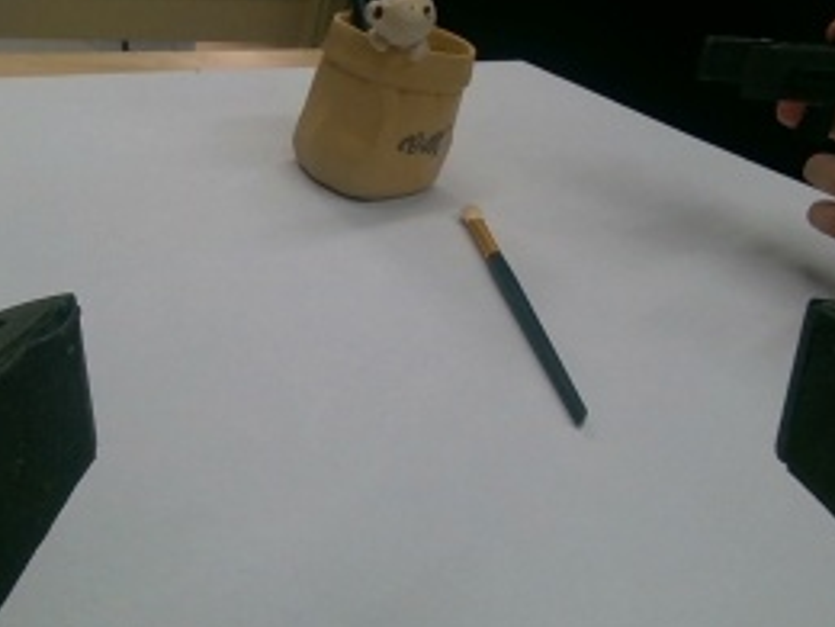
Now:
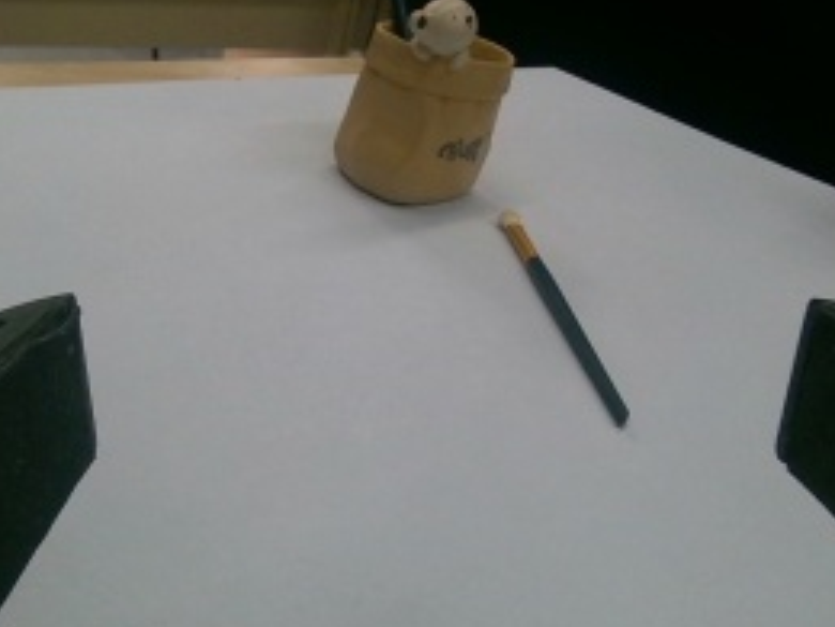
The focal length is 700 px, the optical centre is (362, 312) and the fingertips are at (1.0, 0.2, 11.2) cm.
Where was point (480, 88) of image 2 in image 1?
[440, 80]
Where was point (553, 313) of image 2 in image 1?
[513, 310]
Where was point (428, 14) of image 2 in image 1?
[385, 4]
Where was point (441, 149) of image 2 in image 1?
[401, 142]
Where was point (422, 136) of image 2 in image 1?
[381, 129]
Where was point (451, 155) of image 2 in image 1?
[411, 149]
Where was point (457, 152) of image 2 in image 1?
[418, 146]
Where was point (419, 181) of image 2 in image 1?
[379, 175]
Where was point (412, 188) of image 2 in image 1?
[372, 182]
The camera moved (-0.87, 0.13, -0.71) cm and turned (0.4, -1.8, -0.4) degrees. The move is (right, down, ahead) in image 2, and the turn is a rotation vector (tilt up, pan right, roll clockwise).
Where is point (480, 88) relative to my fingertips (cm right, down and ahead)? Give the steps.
Match in image 1: (440, 80)
Lens distortion: small
Corrected for the turn = (440, 80) rotated by (-0.4, 1.8, 0.4) degrees = (464, 85)
Parallax in x = 464 - 480 = -16 px
Pixels from centre = 464 - 362 = 102 px
Depth = (focal length * move right - pixels from centre * move ahead) / parallax = (700 * (-0.87) - 102 * (-0.71)) / (-16) = (-609 - (-72.42)) / (-16) = -536.58 / (-16) = 33.5 cm
Right of the camera = (x - centre x) * depth / focal length = (480 - 362) * 33.5 / 700 = 5.6 cm
Down from the camera = (y - centre y) * depth / focal length = (88 - 312) * 33.5 / 700 = -10.7 cm
Offset = (right, down, depth) - fingertips = (5.6, -10.7, 33.5) - (1.0, 0.2, 11.2) = (4.6, -10.9, 22.3) cm
Would closing now pinch that exact spot? no
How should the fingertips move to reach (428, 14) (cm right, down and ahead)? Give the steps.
Match in image 1: (385, 4)
Lens distortion: small
Corrected for the turn = (385, 4) rotated by (-0.4, 1.8, 0.4) degrees = (409, 10)
Parallax in x = 409 - 428 = -19 px
Pixels from centre = 409 - 362 = 47 px
Depth = (focal length * move right - pixels from centre * move ahead) / parallax = (700 * (-0.87) - 47 * (-0.71)) / (-19) = (-609 - (-33.37)) / (-19) = -575.63 / (-19) = 30.3 cm
Right of the camera = (x - centre x) * depth / focal length = (428 - 362) * 30.3 / 700 = 2.9 cm
Down from the camera = (y - centre y) * depth / focal length = (14 - 312) * 30.3 / 700 = -12.9 cm
Offset = (right, down, depth) - fingertips = (2.9, -12.9, 30.3) - (1.0, 0.2, 11.2) = (1.9, -13.1, 19.1) cm
Would closing now pinch that exact spot? no
